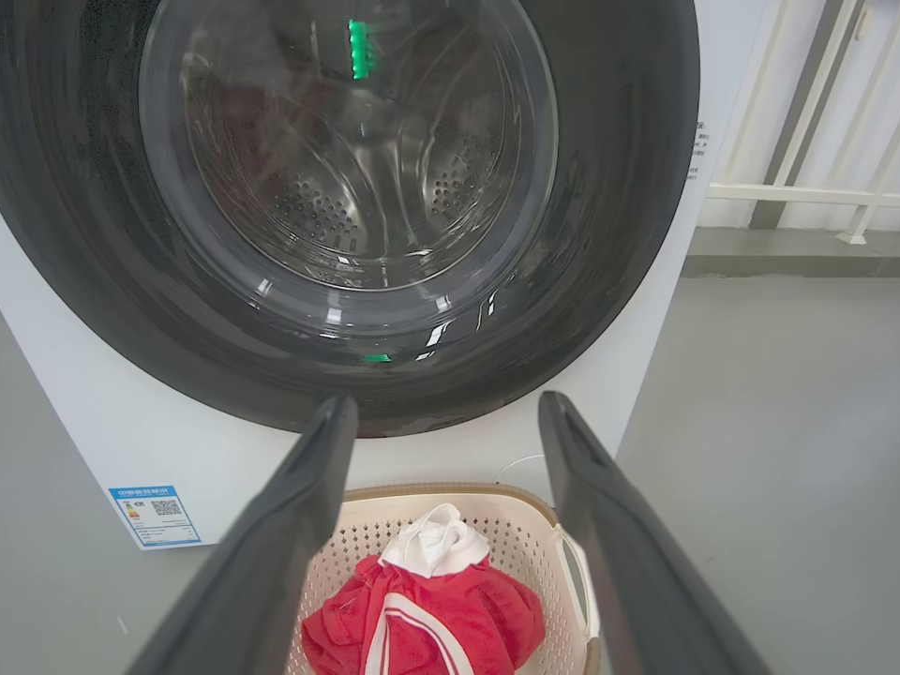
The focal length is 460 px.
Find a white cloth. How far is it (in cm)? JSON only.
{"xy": [439, 545], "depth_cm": 39.7}
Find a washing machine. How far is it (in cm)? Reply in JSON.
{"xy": [306, 200], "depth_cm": 39.2}
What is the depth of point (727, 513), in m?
0.683
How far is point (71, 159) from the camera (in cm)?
28.9
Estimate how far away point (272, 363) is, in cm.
38.9
